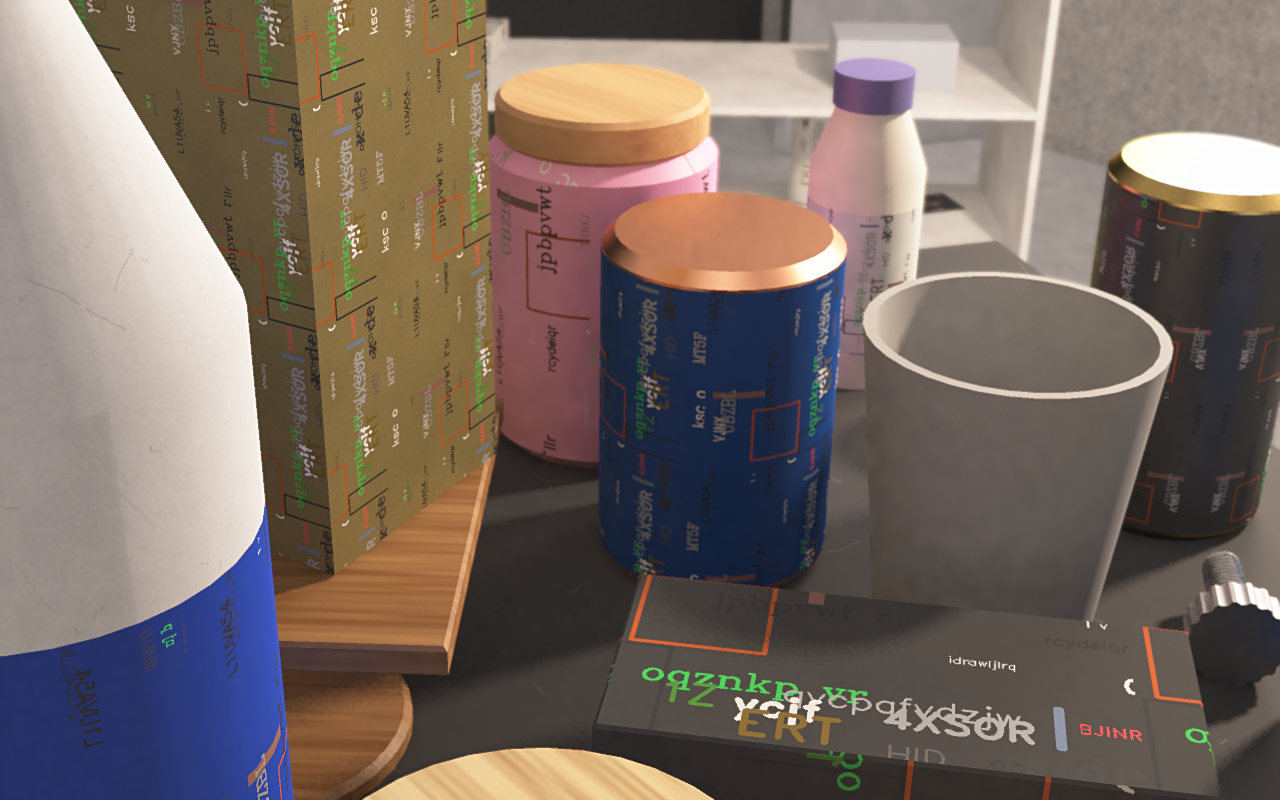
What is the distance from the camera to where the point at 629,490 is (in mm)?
528

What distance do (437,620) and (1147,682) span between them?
0.525ft

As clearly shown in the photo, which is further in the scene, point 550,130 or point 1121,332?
point 550,130

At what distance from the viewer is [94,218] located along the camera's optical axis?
0.788 ft

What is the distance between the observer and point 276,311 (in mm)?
380

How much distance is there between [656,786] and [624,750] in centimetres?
6.8

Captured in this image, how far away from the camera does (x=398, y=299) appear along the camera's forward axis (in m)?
0.401

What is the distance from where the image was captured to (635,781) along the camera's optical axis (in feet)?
0.988

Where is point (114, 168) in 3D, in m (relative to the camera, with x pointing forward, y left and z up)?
(0.245, 0.075, 0.033)

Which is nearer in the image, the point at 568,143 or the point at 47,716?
the point at 47,716

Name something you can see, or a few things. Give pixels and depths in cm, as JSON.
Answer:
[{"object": "can", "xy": [718, 386], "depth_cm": 49.8}, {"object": "cup", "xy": [998, 456], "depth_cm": 42.3}]

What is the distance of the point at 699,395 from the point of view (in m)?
0.500

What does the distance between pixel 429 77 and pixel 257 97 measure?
4.7 centimetres

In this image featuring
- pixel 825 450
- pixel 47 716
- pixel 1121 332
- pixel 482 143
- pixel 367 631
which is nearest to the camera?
pixel 47 716

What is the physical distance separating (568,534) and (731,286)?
124 millimetres

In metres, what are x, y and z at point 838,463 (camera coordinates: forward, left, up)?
(0.615, -0.071, -0.023)

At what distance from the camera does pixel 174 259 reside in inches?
9.93

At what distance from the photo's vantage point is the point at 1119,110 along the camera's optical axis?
3.504 meters
